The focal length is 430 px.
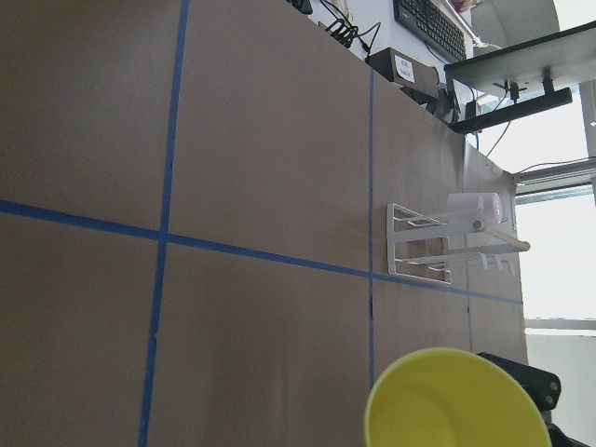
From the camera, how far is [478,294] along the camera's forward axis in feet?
3.513

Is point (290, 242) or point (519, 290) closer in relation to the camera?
point (290, 242)

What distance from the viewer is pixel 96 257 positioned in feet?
1.365

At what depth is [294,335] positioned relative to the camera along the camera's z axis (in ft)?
1.952

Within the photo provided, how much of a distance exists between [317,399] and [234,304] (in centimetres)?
19.9

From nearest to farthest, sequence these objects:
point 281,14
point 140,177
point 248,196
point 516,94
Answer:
1. point 140,177
2. point 248,196
3. point 281,14
4. point 516,94

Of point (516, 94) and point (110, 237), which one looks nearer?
point (110, 237)

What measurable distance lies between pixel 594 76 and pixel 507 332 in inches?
27.90

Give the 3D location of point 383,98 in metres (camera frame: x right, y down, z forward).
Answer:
(0.167, -0.253, 0.855)

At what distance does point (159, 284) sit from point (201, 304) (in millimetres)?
57

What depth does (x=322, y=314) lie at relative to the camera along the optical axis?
2.108 feet

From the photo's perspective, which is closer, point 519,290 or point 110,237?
point 110,237

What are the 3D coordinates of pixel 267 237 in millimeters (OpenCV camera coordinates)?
(-41, 15, 583)

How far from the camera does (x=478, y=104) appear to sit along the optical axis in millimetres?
1441

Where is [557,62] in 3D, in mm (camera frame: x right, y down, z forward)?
(596, -376, 992)

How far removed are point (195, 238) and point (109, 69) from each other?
0.656ft

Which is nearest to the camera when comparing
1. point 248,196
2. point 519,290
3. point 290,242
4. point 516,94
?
point 248,196

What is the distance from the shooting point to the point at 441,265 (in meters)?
0.944

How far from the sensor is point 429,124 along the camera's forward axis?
0.993 m

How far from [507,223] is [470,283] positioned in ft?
1.204

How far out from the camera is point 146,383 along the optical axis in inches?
17.15

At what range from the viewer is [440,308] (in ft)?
3.011

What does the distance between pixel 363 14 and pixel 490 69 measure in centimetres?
32.6
